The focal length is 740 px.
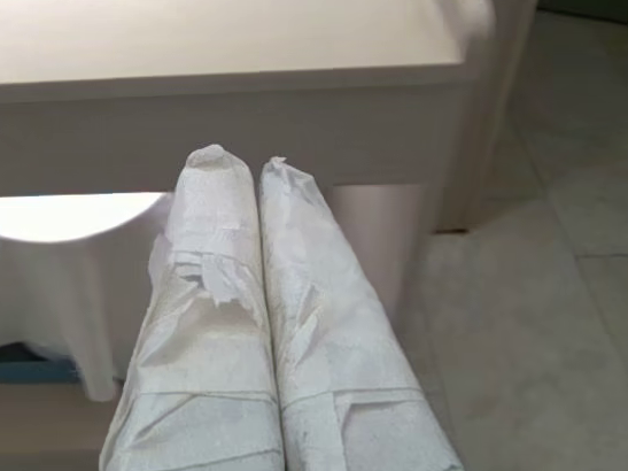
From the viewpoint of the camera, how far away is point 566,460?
1278mm

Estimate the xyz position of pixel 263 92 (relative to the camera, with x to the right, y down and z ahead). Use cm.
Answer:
(-3.2, -8.7, 45.3)

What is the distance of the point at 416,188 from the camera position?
557 mm

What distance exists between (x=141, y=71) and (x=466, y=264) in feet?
3.826

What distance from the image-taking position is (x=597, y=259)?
1.561 metres

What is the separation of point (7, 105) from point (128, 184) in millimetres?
99

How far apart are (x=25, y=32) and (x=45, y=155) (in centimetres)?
8.0

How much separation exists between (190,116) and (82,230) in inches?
10.25

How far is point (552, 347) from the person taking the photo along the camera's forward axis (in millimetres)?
1415

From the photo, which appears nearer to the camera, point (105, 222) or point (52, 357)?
point (105, 222)

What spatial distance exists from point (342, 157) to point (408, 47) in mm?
83

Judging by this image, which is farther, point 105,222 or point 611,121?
point 611,121

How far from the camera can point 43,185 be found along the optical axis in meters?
0.488

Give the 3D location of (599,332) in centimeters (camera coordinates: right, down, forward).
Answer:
(50.2, 17.3, 144.5)

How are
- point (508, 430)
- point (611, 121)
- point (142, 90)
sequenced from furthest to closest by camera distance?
1. point (611, 121)
2. point (508, 430)
3. point (142, 90)

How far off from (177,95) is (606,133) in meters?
1.543

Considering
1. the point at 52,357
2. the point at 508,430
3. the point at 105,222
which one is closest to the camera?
the point at 105,222

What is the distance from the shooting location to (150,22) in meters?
0.472

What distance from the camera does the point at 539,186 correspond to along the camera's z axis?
167.4cm

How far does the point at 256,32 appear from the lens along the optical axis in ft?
1.533

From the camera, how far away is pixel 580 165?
1.726m

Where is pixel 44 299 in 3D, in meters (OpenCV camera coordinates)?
(-0.266, 0.062, 0.708)
